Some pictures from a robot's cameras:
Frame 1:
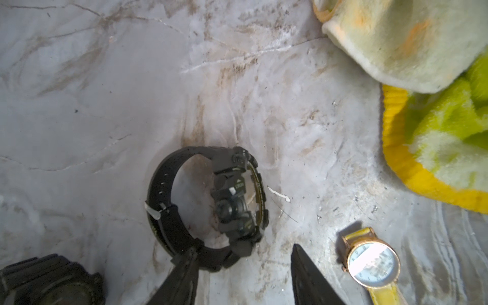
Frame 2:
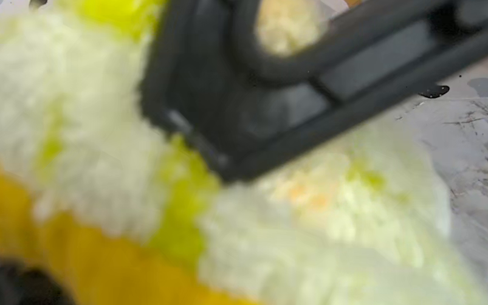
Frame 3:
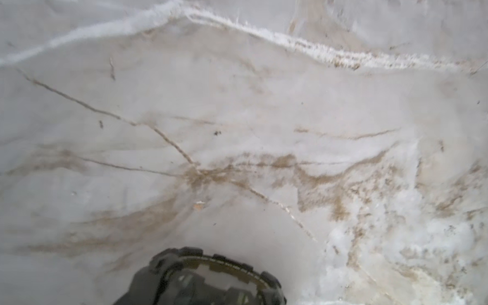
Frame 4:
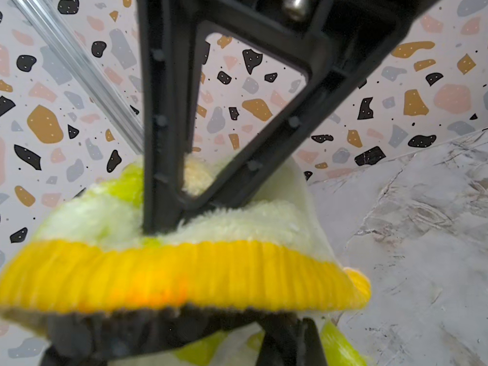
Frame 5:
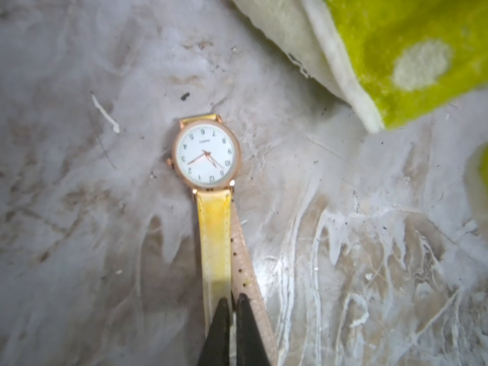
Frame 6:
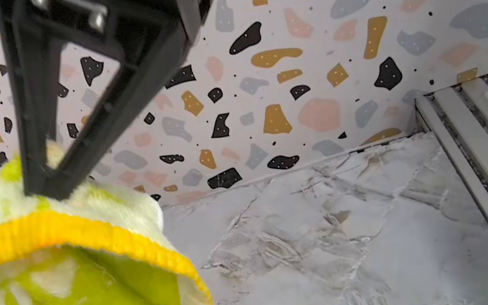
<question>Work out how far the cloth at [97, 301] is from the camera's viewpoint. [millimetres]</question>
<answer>144</answer>
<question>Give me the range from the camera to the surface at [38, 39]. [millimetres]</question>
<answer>130</answer>
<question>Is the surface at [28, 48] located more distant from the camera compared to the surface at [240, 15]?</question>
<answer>No</answer>
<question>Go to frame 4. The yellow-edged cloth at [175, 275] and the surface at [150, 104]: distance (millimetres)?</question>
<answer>38</answer>
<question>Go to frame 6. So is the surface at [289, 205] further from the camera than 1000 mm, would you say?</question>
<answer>No</answer>
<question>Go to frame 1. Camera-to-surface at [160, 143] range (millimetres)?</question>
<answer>137</answer>
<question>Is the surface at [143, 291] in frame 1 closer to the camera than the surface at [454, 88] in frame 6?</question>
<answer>Yes</answer>
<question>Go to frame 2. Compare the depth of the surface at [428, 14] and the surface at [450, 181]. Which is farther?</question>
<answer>surface at [450, 181]</answer>
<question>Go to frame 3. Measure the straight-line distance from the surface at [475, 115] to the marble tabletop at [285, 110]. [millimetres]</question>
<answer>119</answer>
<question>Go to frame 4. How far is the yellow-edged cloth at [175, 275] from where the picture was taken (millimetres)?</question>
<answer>76</answer>
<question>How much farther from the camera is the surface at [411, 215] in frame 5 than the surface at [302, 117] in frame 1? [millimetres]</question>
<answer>25</answer>
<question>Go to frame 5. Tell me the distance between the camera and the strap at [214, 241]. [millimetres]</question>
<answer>92</answer>
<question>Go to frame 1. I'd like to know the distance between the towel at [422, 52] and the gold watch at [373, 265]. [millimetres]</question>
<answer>116</answer>
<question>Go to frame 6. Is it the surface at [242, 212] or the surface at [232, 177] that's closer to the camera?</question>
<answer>surface at [242, 212]</answer>
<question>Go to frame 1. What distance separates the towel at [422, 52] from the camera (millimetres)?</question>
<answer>86</answer>
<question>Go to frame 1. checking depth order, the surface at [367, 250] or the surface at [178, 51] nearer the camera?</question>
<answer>surface at [367, 250]</answer>
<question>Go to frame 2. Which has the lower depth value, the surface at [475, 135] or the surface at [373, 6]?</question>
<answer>surface at [373, 6]</answer>
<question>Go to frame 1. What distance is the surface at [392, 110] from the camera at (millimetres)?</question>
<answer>116</answer>
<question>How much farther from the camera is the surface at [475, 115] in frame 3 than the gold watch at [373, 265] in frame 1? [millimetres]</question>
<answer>47</answer>
